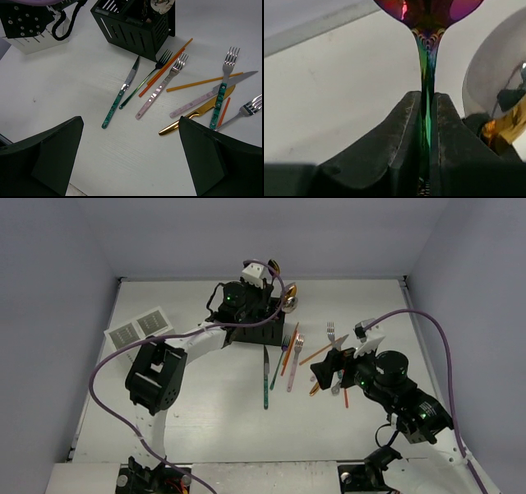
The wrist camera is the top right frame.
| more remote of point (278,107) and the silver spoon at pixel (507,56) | point (278,107) |
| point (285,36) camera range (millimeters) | 409 |
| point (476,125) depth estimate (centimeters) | 19.3 |
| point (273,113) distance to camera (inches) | 14.2 |
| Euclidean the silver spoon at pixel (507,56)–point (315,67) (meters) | 0.253 |
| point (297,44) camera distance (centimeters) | 40.0 |
